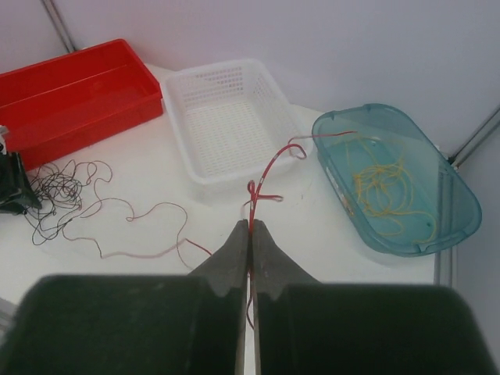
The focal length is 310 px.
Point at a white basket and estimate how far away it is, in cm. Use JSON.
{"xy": [231, 115], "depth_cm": 81.4}
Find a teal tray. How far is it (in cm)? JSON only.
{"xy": [410, 207], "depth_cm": 67.7}
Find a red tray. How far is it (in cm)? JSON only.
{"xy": [65, 103], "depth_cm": 82.6}
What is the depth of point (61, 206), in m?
0.651
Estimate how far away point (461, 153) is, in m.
0.770
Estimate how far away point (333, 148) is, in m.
0.761
